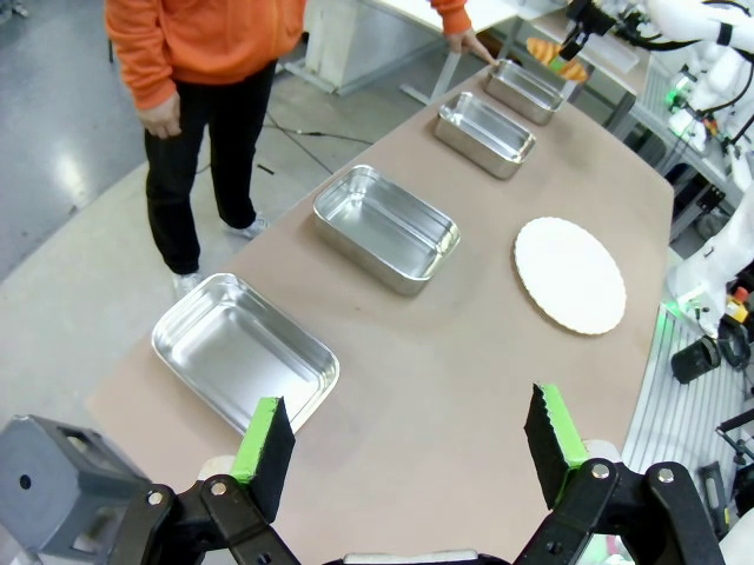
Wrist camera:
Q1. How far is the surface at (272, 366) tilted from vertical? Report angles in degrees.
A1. 83 degrees.

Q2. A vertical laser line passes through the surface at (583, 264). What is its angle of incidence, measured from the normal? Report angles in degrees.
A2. 2 degrees.

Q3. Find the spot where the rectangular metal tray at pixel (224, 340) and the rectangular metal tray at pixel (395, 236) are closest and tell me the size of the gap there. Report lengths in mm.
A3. 126 mm.

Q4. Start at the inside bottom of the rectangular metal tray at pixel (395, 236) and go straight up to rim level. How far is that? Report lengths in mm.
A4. 47 mm.

